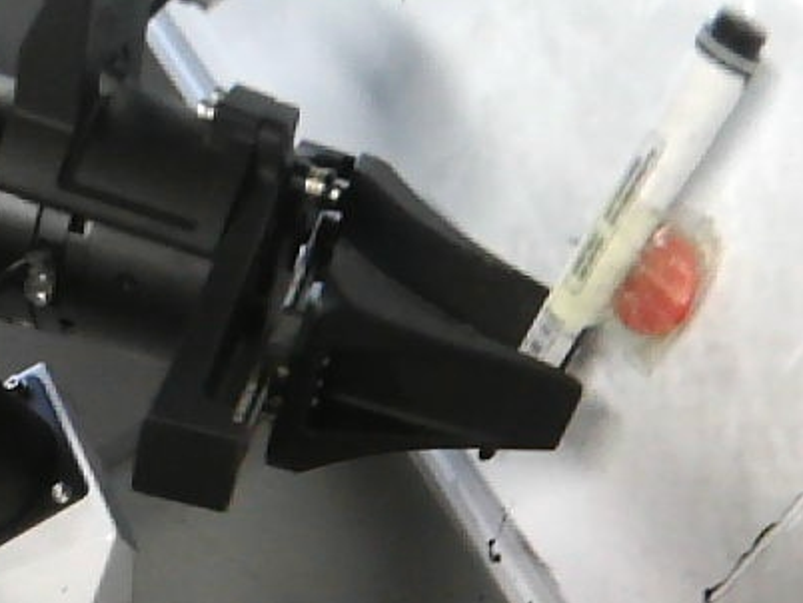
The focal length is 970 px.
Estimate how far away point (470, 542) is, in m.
0.325
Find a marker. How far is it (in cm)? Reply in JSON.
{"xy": [720, 68], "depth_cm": 21.7}
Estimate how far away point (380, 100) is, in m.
0.345
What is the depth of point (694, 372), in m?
0.258
